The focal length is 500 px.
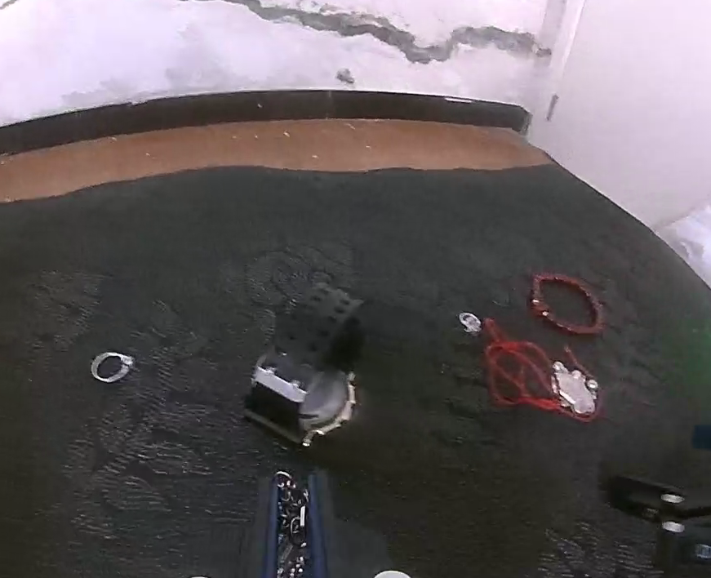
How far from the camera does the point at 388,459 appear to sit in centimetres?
23.1

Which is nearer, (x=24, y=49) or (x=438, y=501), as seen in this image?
(x=438, y=501)

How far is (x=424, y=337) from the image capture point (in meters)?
0.297

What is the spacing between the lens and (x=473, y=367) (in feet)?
0.939

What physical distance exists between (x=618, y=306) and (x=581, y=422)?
0.141 meters

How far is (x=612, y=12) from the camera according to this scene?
135.7 cm

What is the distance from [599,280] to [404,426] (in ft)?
0.807

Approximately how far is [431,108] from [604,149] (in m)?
0.637

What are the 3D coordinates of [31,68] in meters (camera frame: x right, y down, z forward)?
(-0.897, -0.689, 1.137)

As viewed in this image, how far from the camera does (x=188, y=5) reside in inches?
48.38

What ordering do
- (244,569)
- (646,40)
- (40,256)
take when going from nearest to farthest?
(244,569), (40,256), (646,40)

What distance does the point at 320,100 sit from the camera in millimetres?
1584

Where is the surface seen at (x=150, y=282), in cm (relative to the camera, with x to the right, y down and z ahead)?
(-12.6, -0.6, 29.2)

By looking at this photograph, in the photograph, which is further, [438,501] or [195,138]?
[195,138]

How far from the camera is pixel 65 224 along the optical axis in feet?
1.068

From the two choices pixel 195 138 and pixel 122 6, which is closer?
pixel 122 6

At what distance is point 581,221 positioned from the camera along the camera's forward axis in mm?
462

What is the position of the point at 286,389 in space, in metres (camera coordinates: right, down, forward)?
(-0.027, 0.040, 0.195)

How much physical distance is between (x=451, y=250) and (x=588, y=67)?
1.586 metres

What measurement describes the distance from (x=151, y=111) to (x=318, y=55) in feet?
1.805

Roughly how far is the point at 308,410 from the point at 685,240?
2.962 feet

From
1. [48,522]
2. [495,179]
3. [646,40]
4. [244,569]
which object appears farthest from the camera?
[646,40]

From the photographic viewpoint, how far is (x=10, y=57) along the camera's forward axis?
42.56 inches
